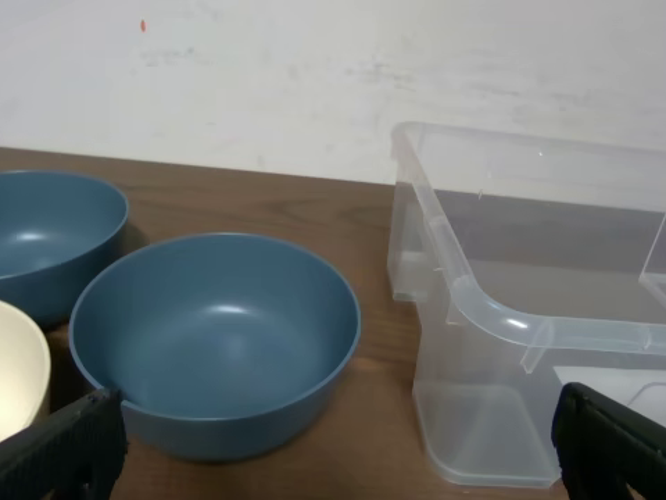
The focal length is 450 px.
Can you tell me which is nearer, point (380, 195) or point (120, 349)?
point (120, 349)

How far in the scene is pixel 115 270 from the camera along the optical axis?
295 millimetres

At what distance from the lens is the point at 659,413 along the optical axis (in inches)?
8.32

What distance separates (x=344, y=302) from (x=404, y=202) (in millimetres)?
105

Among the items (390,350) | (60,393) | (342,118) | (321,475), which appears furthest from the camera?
(342,118)

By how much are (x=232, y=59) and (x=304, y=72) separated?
87 millimetres

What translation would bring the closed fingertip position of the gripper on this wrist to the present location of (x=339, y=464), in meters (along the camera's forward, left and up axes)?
(0.167, -0.005, -0.091)

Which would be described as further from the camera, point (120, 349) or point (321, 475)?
point (120, 349)

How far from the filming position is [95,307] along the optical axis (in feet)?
0.907

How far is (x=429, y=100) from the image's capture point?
0.558 meters

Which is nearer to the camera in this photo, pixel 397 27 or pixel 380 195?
pixel 397 27

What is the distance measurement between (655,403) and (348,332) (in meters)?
0.158

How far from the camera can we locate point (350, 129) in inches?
22.71

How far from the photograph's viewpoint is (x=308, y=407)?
0.233 meters

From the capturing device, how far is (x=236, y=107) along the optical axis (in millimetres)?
562

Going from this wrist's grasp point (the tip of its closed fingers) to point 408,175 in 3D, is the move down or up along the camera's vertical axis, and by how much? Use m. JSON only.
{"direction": "up", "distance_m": 0.087}

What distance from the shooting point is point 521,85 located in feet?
1.799

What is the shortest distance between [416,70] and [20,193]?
43.6cm

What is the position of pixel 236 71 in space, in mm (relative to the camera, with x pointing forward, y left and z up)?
(539, 116, 214)

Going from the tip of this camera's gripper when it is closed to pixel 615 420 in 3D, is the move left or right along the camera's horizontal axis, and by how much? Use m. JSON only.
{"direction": "right", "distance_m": 0.049}

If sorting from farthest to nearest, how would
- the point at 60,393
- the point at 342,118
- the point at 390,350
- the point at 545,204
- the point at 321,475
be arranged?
the point at 342,118 → the point at 545,204 → the point at 390,350 → the point at 60,393 → the point at 321,475

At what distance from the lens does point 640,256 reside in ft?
1.526

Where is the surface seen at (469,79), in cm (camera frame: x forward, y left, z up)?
(54.5, -16.6, 20.6)

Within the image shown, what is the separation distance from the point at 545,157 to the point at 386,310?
203 mm

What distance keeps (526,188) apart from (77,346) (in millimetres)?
387

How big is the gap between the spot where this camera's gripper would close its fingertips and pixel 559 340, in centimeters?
12.5

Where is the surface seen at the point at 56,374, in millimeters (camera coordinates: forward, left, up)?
(292, 182, -82)
